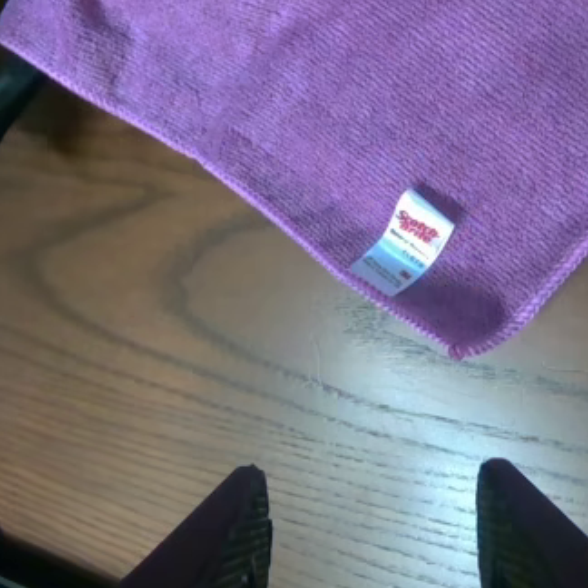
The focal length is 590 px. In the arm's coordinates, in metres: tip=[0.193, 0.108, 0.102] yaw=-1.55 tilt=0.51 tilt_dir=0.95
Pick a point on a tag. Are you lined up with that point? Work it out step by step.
Tag: pixel (405, 251)
Going straight down, the gripper lands at: (502, 353)
Error right in the picture ≈ -0.034 m
Error up in the picture ≈ 0.034 m
Picture right, in the arm's axes = (cos(yaw), sin(yaw)) = (cos(-1.55), sin(-1.55)) = (0.021, -1.000)
Picture up, in the arm's axes = (-sin(yaw), cos(yaw)) = (1.000, 0.021)
Move = error right × picture right + error up × picture up = -0.034 × (0.021, -1.000) + 0.034 × (1.000, 0.021) = (0.033, 0.035) m
Goal = tip + move = (0.193, 0.108) + (0.033, 0.035) = (0.226, 0.143) m
Length of the move = √(0.033² + 0.035²) = 0.048 m
Lined up (within 0.02 m)? 0.048 ≥ 0.02, so no
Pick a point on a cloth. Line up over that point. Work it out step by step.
Cloth: pixel (498, 88)
Going straight down, the gripper lands at: (502, 353)
Error right in the picture ≈ -0.004 m
Error up in the picture ≈ 0.087 m
Picture right, in the arm's axes = (cos(yaw), sin(yaw)) = (cos(-1.55), sin(-1.55)) = (0.021, -1.000)
Picture up, in the arm's axes = (-sin(yaw), cos(yaw)) = (1.000, 0.021)
Move = error right × picture right + error up × picture up = -0.004 × (0.021, -1.000) + 0.087 × (1.000, 0.021) = (0.087, 0.006) m
Goal = tip + move = (0.193, 0.108) + (0.087, 0.006) = (0.280, 0.114) m
Length of the move = √(0.087² + 0.006²) = 0.087 m
Already lined up (within 0.02 m)? 0.087 ≥ 0.02, so no
